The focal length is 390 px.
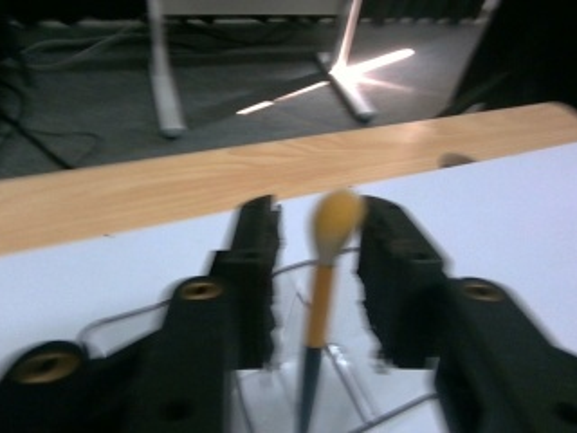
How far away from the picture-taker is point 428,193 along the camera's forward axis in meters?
0.350

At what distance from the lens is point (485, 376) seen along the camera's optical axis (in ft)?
0.184

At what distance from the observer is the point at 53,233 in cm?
29.1

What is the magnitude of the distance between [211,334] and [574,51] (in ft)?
4.934

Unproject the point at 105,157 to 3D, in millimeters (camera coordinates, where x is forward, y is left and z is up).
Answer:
(1231, 583, 187)

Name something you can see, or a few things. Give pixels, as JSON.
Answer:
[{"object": "brush", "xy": [323, 271]}]

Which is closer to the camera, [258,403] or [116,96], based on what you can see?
[258,403]

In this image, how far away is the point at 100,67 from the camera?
5.117ft

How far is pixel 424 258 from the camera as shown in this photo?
78 millimetres

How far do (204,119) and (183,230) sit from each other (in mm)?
1217

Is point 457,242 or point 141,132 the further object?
point 141,132

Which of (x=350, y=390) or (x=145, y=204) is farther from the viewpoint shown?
(x=145, y=204)

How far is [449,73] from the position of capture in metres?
1.916

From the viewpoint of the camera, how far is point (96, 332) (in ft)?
0.742

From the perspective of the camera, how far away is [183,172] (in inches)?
13.96

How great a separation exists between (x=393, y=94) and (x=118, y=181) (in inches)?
61.93

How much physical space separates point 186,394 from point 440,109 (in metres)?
1.815

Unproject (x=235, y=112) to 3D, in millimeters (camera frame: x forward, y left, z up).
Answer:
(1476, 202, 392)
